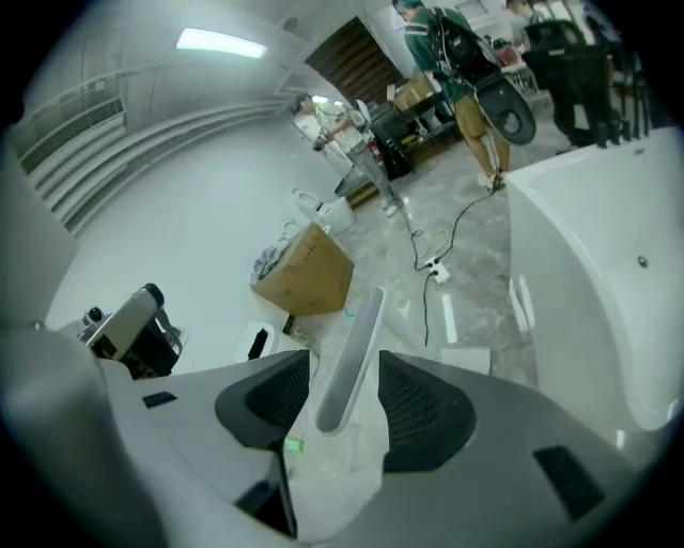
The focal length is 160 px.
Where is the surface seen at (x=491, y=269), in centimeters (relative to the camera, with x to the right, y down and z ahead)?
(85.8, -2.1, 74.8)

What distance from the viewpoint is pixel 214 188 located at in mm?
1507

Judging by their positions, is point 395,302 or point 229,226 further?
point 229,226

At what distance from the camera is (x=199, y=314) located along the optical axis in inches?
46.10

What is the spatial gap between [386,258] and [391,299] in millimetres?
462

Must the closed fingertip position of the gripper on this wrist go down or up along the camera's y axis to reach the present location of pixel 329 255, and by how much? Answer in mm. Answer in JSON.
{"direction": "up", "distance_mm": 211}

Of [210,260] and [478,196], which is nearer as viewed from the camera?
[478,196]

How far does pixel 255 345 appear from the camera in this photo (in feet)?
3.292

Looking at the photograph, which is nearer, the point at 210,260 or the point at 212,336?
the point at 212,336

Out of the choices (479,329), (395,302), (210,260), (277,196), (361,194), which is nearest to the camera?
(479,329)

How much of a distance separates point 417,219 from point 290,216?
5.726 ft

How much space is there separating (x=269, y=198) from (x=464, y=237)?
235.1 cm

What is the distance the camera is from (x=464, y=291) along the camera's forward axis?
2.631ft

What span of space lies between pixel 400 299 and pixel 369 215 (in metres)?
1.578

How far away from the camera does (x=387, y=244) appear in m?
1.587

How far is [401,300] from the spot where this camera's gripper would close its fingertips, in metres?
1.065

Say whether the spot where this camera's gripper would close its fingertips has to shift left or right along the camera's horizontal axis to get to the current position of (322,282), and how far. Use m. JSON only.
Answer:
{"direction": "left", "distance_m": 0.168}

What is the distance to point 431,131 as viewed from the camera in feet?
6.067

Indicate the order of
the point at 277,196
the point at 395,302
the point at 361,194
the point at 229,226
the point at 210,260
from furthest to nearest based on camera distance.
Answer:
the point at 361,194 > the point at 277,196 > the point at 229,226 > the point at 210,260 > the point at 395,302

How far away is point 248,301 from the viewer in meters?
1.554

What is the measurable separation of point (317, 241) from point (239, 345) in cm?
118.6

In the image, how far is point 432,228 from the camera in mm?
1285

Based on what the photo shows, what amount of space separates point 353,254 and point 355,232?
48.3 centimetres

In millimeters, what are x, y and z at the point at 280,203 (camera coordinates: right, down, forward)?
(-929, -1021, 2205)

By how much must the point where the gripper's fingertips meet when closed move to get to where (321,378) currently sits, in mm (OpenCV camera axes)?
(-158, 735, 974)

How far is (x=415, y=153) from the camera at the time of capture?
2286 mm

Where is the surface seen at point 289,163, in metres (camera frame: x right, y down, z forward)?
(-0.993, -2.009, 2.558)
